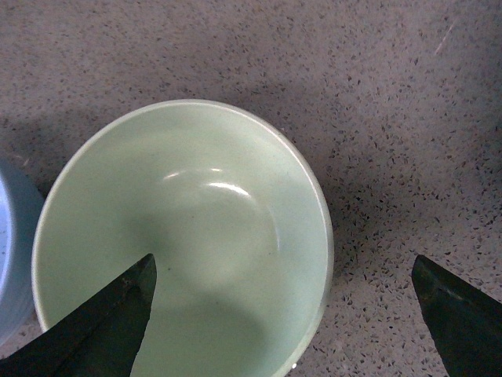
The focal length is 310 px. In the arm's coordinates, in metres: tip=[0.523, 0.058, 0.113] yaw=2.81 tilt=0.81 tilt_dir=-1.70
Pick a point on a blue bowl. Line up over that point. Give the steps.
Blue bowl: at (21, 202)
Going straight down, the gripper lands at: (292, 268)
Gap right in the picture ~ -0.130 m
Gap up in the picture ~ 0.029 m
Picture right, in the arm's axes = (cos(yaw), sin(yaw)) = (cos(2.81), sin(2.81)) = (-0.946, 0.326)
Picture up, in the arm's axes = (-sin(yaw), cos(yaw)) = (-0.326, -0.946)
Move = gap right * picture right + gap up * picture up = -0.130 * (-0.946, 0.326) + 0.029 * (-0.326, -0.946) = (0.114, -0.070) m
Goal = tip + move = (0.523, 0.058) + (0.114, -0.070) = (0.637, -0.012) m
Distance to move = sqrt(0.114**2 + (-0.070)**2) = 0.134 m
Lined up already (within 0.02 m)? 0.134 >= 0.02, so no
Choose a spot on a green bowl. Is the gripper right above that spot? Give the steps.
Green bowl: at (190, 182)
Going straight down, the gripper lands at: (292, 268)
Gap right in the picture ~ -0.055 m
Gap up in the picture ~ 0.048 m
Picture right, in the arm's axes = (cos(yaw), sin(yaw)) = (cos(2.81), sin(2.81)) = (-0.946, 0.326)
Picture up, in the arm's axes = (-sin(yaw), cos(yaw)) = (-0.326, -0.946)
Move = gap right * picture right + gap up * picture up = -0.055 * (-0.946, 0.326) + 0.048 * (-0.326, -0.946) = (0.036, -0.063) m
Goal = tip + move = (0.523, 0.058) + (0.036, -0.063) = (0.559, -0.005) m
Distance to move = sqrt(0.036**2 + (-0.063)**2) = 0.073 m
Lined up (within 0.02 m)? 0.073 >= 0.02, so no
